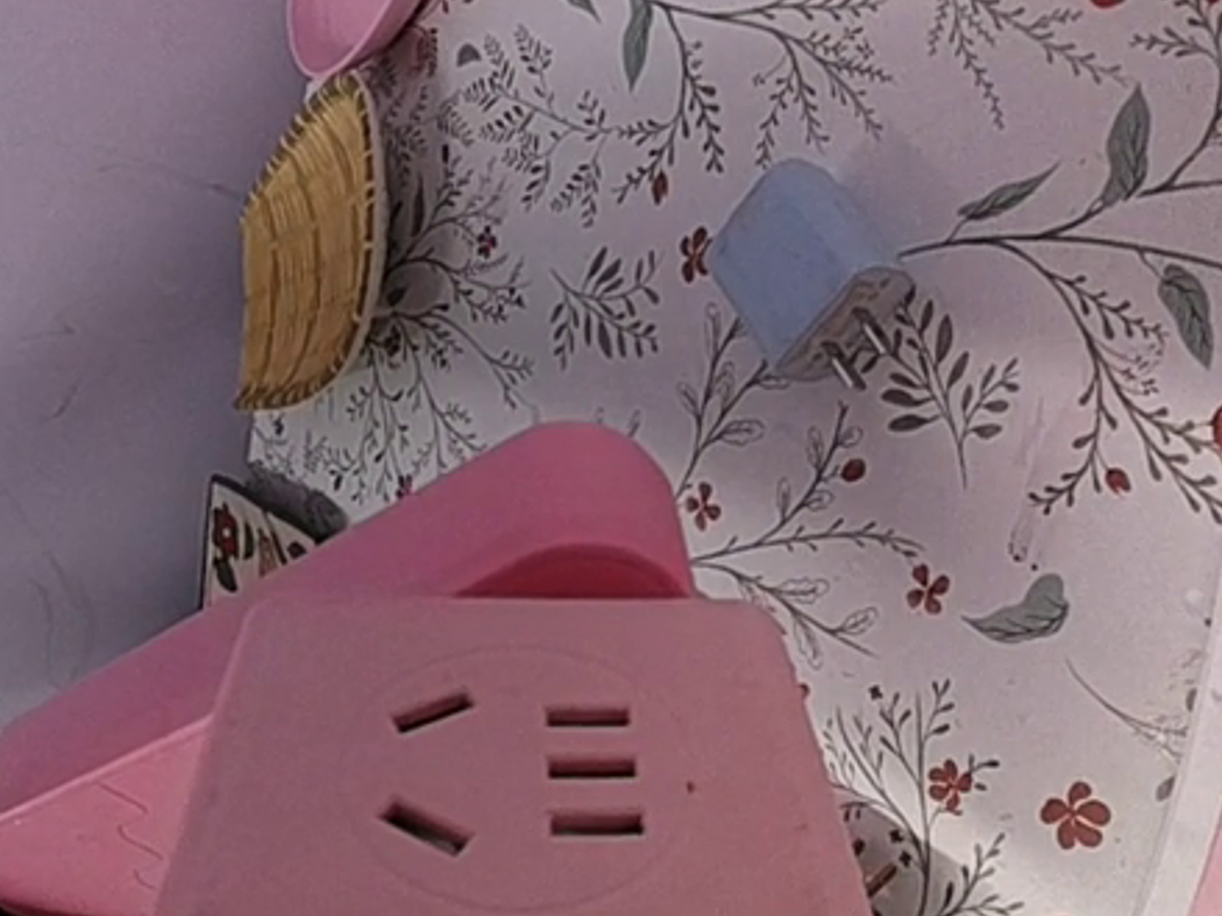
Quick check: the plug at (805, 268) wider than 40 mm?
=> Yep.
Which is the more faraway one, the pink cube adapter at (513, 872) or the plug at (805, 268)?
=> The plug.
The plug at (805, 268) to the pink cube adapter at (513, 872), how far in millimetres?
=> ~188 mm.
